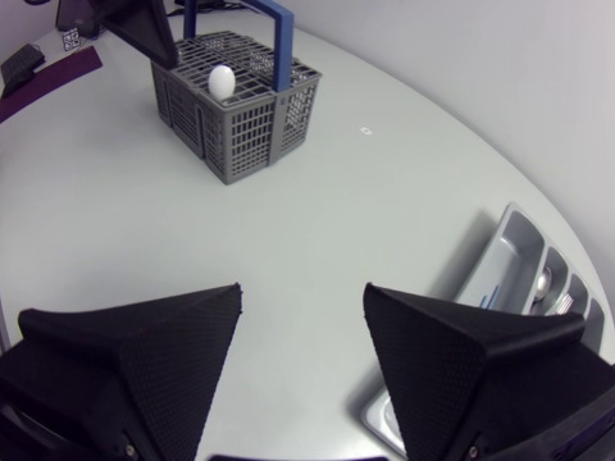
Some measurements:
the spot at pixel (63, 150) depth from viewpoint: 344 millimeters
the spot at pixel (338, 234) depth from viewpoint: 342 millimeters
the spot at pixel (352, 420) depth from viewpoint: 229 millimeters
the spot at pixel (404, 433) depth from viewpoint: 78 millimeters
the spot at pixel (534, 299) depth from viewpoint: 320 millimeters
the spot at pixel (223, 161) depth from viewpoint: 327 millimeters
